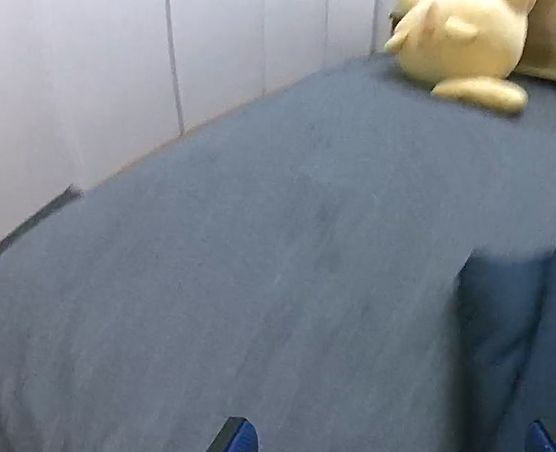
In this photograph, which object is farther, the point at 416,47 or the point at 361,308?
the point at 416,47

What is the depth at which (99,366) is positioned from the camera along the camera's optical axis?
223 mm

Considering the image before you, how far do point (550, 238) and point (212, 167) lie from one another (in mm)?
298

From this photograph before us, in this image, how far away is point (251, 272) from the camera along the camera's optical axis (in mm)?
277

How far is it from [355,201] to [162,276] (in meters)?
0.156

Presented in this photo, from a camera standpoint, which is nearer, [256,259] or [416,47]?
[256,259]

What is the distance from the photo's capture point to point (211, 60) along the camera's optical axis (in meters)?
1.401

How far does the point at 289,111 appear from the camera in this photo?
0.496 m

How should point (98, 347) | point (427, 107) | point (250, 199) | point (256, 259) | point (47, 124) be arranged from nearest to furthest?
point (98, 347) < point (256, 259) < point (250, 199) < point (427, 107) < point (47, 124)

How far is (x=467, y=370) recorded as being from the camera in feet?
0.571

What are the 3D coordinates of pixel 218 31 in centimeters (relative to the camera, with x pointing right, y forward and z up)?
(-23.5, 136.8, 66.8)

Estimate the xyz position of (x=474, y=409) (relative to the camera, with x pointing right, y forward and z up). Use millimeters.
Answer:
(82, 155, -77)

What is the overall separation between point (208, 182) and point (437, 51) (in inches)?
12.91

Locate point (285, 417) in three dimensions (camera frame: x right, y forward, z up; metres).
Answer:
(0.001, 0.187, -0.088)

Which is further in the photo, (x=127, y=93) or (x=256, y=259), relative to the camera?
(x=127, y=93)

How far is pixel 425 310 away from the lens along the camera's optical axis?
0.236m

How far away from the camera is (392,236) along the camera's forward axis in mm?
296

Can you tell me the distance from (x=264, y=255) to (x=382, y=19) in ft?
6.389

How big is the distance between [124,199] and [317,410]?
0.261 meters

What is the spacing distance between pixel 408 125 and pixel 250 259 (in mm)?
260

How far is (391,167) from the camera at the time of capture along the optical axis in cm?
37.4

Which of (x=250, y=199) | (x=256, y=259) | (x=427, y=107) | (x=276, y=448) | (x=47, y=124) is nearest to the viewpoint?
(x=276, y=448)

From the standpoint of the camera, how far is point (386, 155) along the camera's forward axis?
394 millimetres
